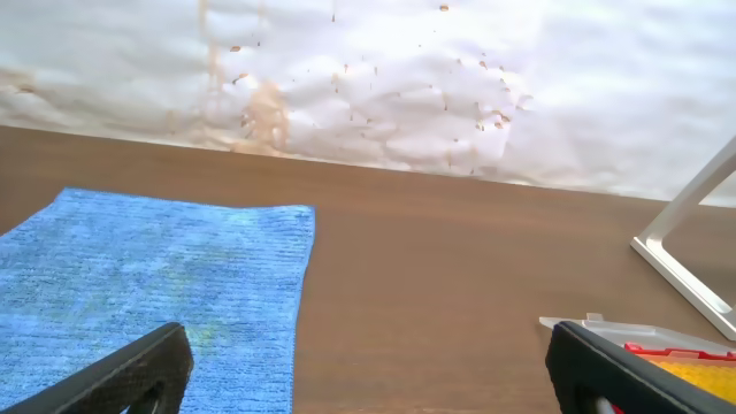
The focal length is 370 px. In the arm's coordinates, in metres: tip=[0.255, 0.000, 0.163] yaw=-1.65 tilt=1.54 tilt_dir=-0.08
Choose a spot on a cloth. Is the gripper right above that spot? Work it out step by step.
Cloth: pixel (123, 263)
Spot straight below the gripper: below the image
Error right in the image ≈ -0.217 m
Error up in the image ≈ 0.199 m
Image right, in the arm's axes = (cos(yaw), sin(yaw)) = (cos(-1.65), sin(-1.65)) = (-0.079, -0.997)
Image up, in the arm's axes = (-sin(yaw), cos(yaw)) = (0.997, -0.079)
Move = error right × image right + error up × image up = -0.217 × (-0.079, -0.997) + 0.199 × (0.997, -0.079) = (0.216, 0.201) m
New position = tip + move = (0.255, 0.000) + (0.216, 0.201) = (0.471, 0.201) m
Distance to move = √(0.216² + 0.201²) = 0.295 m
Lined up (within 0.02 m)? 0.295 ≥ 0.02, so no
